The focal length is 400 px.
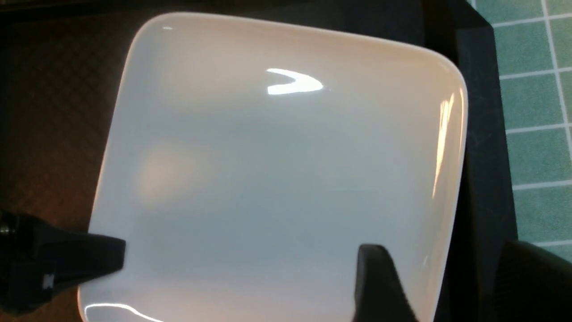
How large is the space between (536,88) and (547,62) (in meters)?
0.021

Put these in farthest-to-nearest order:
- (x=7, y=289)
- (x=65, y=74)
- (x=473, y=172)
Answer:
1. (x=65, y=74)
2. (x=473, y=172)
3. (x=7, y=289)

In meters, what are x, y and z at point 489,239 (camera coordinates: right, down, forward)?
(0.123, 0.045, 0.257)

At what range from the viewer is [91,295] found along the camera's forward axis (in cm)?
26.5

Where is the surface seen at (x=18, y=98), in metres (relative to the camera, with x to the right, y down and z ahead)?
(-0.230, -0.058, 0.339)

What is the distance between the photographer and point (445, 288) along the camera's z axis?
0.286 meters

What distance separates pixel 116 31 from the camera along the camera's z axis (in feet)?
1.099

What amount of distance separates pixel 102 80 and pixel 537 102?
1.098 feet

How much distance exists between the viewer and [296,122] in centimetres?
29.5

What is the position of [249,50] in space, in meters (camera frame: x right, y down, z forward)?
(-0.034, -0.088, 0.304)

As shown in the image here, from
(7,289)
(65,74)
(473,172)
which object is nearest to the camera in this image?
(7,289)

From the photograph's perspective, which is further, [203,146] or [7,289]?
[203,146]

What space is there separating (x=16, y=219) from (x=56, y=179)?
4.29 inches

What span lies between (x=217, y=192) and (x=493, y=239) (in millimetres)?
184

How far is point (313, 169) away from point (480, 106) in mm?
118

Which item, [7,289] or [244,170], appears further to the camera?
[244,170]

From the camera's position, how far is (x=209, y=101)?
297 millimetres

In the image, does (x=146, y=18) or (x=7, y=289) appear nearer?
(x=7, y=289)

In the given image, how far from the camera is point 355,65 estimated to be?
304 millimetres

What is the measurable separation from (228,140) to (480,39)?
0.185 meters

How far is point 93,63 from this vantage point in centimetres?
33.4

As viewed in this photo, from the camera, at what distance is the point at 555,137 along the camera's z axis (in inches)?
11.47

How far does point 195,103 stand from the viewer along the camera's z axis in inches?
11.66
